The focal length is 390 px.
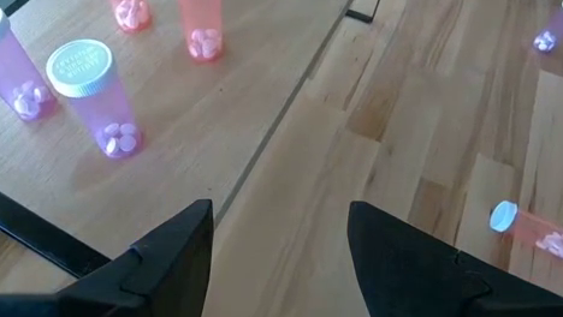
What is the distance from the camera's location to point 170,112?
0.215 m

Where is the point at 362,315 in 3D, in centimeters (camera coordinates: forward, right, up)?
(30.9, 6.3, -12.2)

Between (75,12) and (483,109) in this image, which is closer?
(75,12)

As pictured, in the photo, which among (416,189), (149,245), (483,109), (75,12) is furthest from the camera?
(483,109)

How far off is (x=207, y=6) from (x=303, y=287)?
0.734 feet

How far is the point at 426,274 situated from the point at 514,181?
360 mm

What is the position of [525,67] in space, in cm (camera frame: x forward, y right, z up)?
(45.3, 27.3, 10.2)

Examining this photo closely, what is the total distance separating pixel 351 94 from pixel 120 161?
0.280m

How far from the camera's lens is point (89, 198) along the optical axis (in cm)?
18.7

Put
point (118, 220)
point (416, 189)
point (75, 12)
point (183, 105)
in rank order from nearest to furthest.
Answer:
1. point (118, 220)
2. point (183, 105)
3. point (75, 12)
4. point (416, 189)

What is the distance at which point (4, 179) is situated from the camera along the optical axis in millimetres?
188

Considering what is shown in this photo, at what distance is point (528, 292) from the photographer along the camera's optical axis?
6.4 cm

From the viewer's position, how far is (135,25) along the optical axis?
0.796ft

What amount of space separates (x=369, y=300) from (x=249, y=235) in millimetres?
246

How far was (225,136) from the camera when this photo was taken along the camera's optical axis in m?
0.210

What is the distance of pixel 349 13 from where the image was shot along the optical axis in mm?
479

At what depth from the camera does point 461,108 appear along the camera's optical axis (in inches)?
16.44

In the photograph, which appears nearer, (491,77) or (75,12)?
(75,12)

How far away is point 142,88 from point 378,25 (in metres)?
0.340

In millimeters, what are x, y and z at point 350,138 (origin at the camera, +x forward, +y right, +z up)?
(390, 67, 20)

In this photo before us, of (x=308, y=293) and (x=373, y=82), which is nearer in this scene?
(x=308, y=293)

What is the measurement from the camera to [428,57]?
1.484ft

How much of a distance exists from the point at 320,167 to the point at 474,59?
9.18 inches
